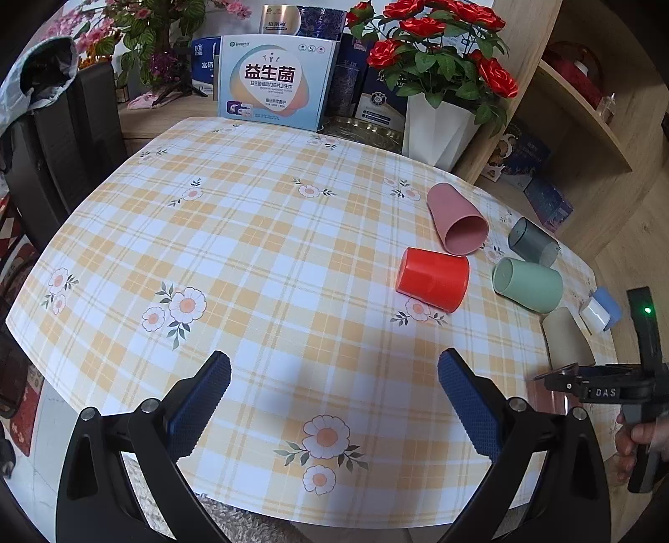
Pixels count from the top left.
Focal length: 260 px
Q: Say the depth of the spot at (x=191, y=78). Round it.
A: around 23 in
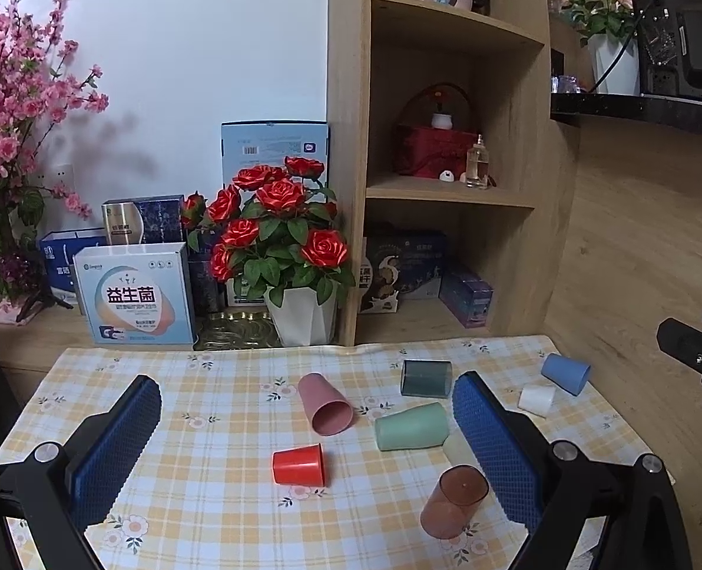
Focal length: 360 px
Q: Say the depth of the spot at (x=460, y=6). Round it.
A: around 26 in
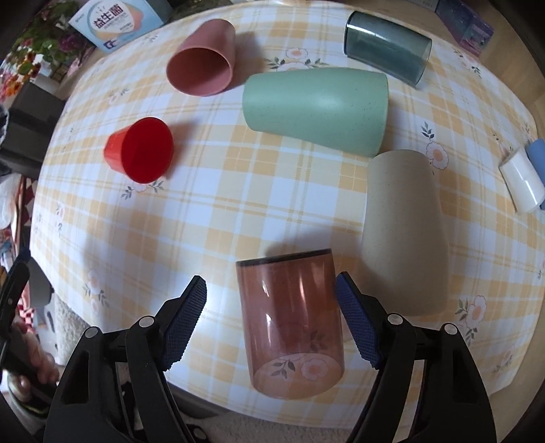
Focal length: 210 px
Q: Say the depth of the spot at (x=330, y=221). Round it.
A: around 7 in
